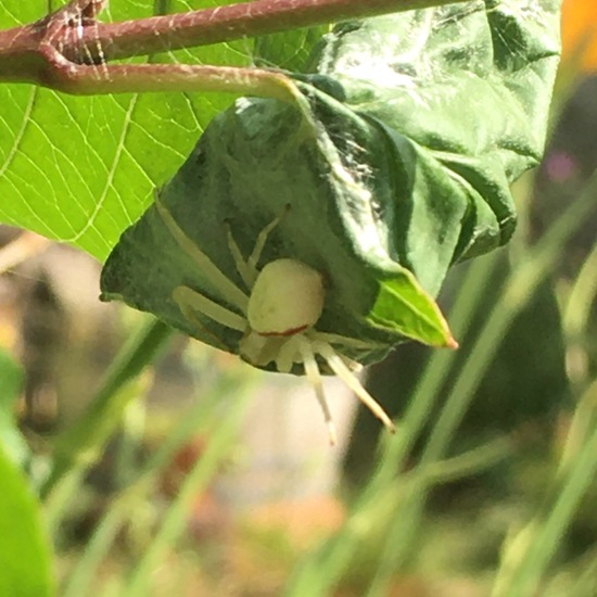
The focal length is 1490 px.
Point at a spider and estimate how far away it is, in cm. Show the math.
Position in the image: (272, 315)
Opposite edges: (155, 204), (392, 423)
Size in pixels = sqrt((392 - 155)**2 + (423 - 204)**2) = 323 px
Real size ~ 2.6 cm
Distance from the camera = focal length * real size / size in pixels = 1490 * 2.6 / 323 = 12.0 cm
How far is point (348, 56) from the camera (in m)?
0.11
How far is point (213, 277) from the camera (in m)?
0.12
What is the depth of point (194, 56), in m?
0.13
